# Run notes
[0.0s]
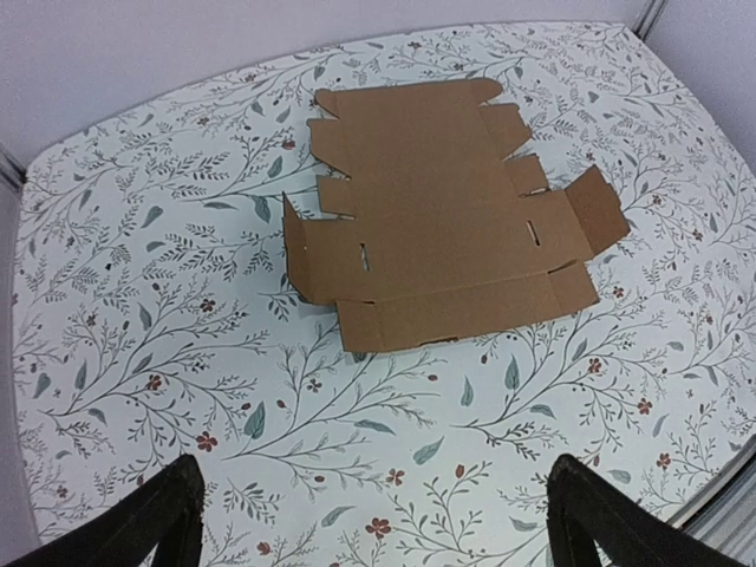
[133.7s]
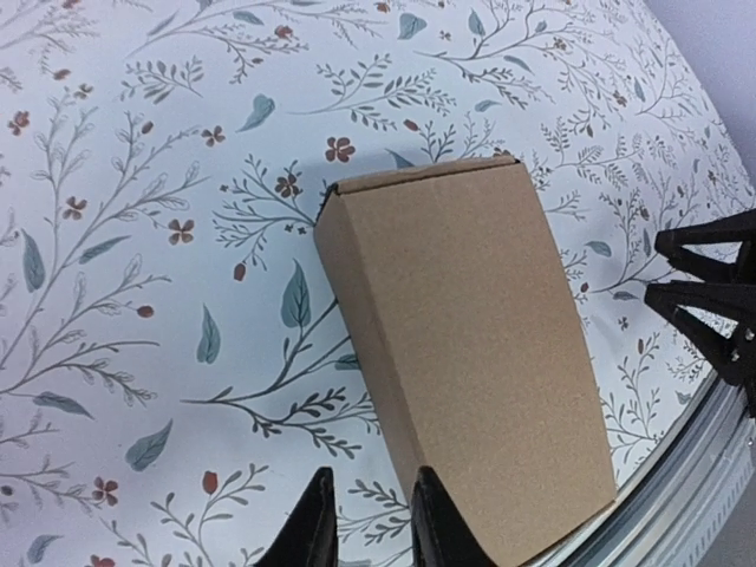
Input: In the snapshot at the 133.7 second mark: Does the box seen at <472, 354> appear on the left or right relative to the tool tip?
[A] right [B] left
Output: [A] right
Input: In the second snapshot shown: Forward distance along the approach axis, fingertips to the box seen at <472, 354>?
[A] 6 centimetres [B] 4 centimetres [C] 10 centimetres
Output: [A] 6 centimetres
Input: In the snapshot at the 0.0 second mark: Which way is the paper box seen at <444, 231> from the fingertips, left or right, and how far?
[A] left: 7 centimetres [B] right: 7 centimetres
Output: [B] right: 7 centimetres
